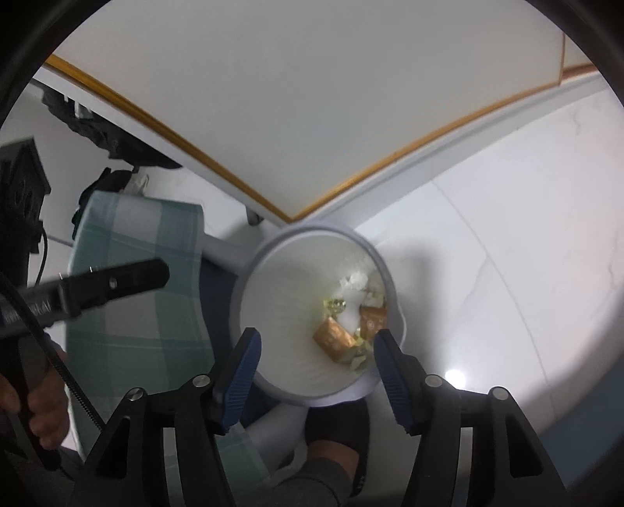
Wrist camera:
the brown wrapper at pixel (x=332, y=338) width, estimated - 66 mm
